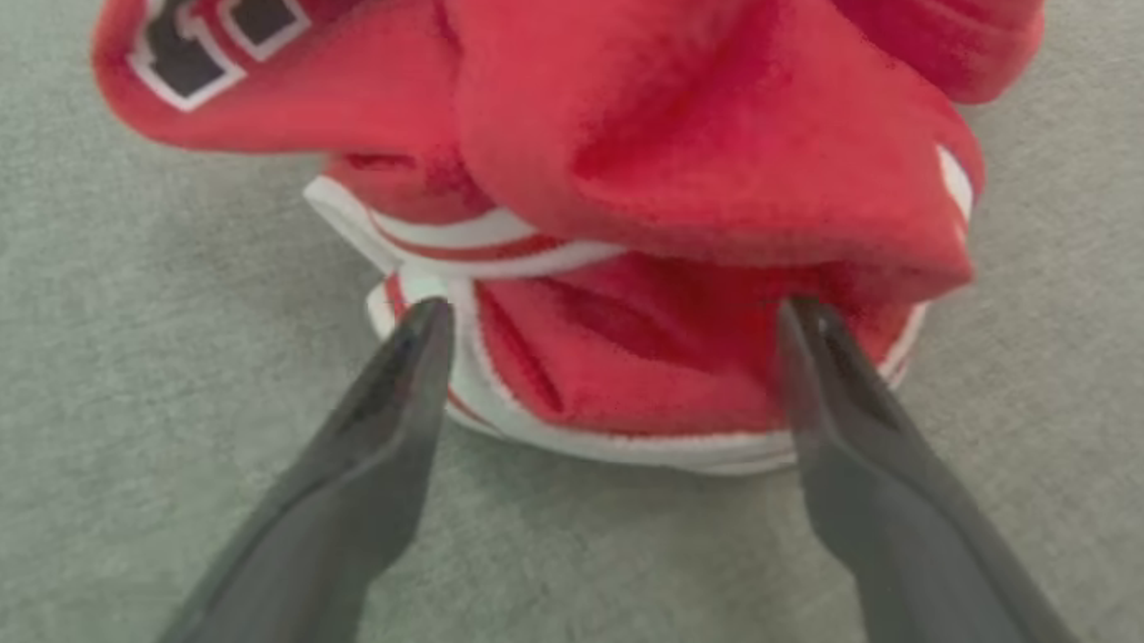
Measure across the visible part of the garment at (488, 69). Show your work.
True size ≈ 15.0 cm
Endpoints: (95, 69), (1018, 69)
Size in pixels = 1018 - 95 = 923 px
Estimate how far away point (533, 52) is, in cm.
8.5
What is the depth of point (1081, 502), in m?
0.126
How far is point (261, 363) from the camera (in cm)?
12.7
